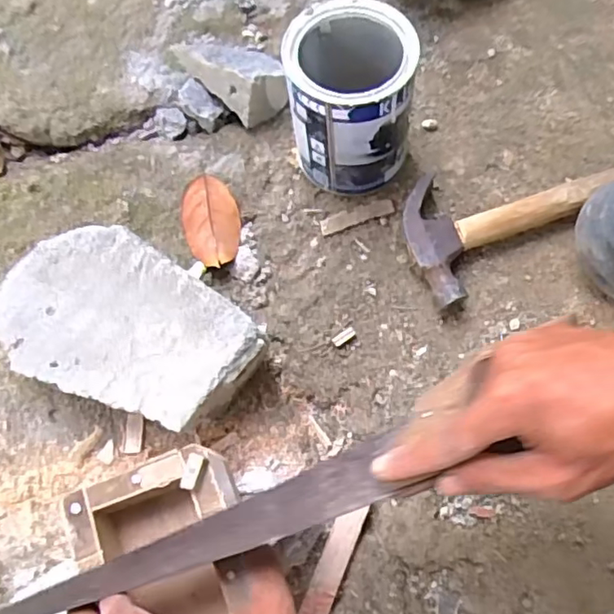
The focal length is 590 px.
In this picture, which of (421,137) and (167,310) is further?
(421,137)

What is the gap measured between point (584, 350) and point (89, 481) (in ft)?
1.349

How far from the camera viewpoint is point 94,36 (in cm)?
69.6

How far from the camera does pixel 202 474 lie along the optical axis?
0.369 meters

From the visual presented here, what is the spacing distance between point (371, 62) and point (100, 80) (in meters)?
0.301

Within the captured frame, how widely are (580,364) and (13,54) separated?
68.8 cm

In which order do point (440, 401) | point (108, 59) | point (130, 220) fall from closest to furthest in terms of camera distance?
1. point (440, 401)
2. point (130, 220)
3. point (108, 59)

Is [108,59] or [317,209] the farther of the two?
[108,59]

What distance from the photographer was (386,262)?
555 millimetres

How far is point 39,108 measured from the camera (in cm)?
65.9

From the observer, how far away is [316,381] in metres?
0.531

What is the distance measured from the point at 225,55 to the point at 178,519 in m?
0.457

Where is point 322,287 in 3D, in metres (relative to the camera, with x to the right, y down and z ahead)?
(0.015, -0.017, 0.554)

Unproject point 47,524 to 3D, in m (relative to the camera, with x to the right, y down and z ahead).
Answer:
(-0.215, 0.182, 0.495)

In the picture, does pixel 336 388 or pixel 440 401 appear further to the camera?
pixel 336 388

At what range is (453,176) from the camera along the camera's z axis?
588 millimetres

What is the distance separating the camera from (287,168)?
1.995 feet

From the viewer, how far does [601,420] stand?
248 mm

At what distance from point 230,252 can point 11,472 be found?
0.270 m

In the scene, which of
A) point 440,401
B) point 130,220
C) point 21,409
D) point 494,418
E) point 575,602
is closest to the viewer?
point 494,418

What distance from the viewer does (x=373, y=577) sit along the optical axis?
460 mm

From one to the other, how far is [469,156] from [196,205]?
27.8 cm

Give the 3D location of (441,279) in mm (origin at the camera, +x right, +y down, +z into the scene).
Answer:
(121, -24, 520)
